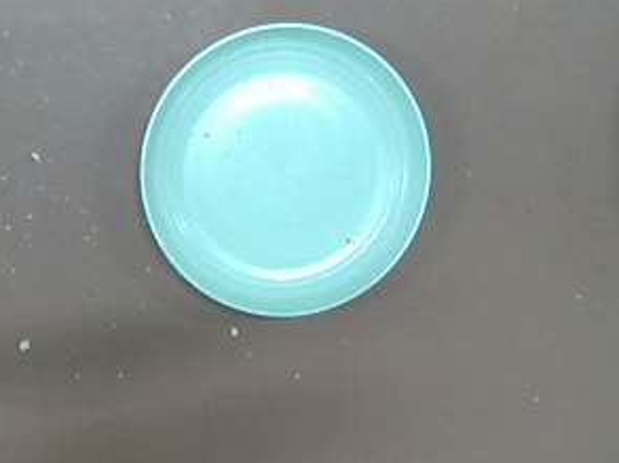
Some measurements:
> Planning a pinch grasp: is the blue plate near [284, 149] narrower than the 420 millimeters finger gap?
yes
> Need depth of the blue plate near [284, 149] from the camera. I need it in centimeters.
around 57.0 centimeters
